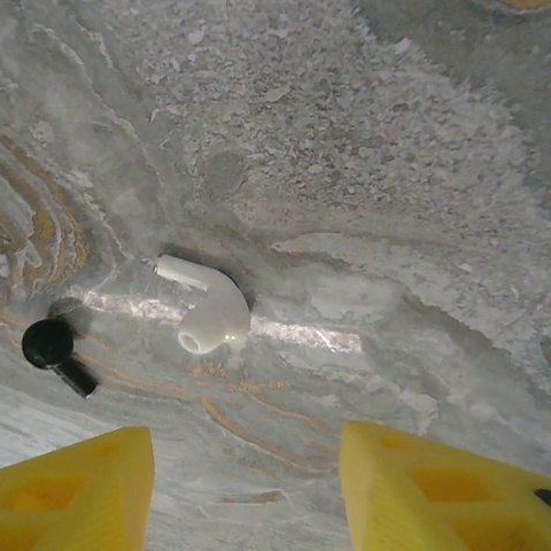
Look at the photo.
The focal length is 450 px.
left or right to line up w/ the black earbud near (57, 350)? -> Confirmed: left.
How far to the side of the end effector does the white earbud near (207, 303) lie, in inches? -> That's 0.4 inches to the left.
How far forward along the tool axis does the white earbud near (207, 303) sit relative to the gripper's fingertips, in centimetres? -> Approximately 4.1 centimetres.
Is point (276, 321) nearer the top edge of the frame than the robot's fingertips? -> Yes.
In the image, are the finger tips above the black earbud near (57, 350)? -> No.
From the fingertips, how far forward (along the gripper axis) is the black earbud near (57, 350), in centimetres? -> I'd say 4.8 centimetres.
